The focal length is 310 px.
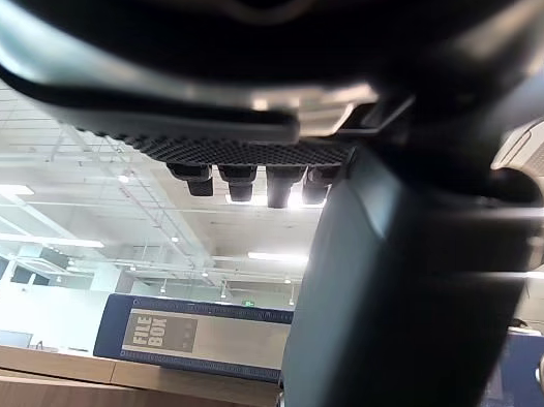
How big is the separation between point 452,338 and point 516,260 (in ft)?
0.044

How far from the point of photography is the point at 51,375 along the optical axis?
0.770 ft

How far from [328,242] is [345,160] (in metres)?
0.018

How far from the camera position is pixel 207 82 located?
0.156 ft

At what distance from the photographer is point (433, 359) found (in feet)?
0.143

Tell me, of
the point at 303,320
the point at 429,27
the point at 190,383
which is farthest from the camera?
the point at 190,383

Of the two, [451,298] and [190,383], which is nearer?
[451,298]

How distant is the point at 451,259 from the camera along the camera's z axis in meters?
0.041

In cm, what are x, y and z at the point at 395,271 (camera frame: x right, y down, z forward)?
(1.7, 1.0, 4.3)

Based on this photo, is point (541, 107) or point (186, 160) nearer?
point (541, 107)

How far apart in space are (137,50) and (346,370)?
5.7 cm

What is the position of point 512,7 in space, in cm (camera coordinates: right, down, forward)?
(2.9, -2.3, 4.0)

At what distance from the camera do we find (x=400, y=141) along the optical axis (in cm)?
5.1

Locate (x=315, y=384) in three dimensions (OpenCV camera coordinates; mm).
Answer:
(8, 33, 54)

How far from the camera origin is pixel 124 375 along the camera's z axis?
0.234m

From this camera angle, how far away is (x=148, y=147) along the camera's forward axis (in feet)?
0.232

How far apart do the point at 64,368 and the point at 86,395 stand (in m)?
0.064

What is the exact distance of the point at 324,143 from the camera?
0.206 ft

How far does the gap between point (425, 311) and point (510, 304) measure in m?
0.011

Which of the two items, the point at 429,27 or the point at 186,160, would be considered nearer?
the point at 429,27

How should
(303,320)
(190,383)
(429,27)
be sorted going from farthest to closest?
(190,383) → (303,320) → (429,27)

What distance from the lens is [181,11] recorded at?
4.2cm
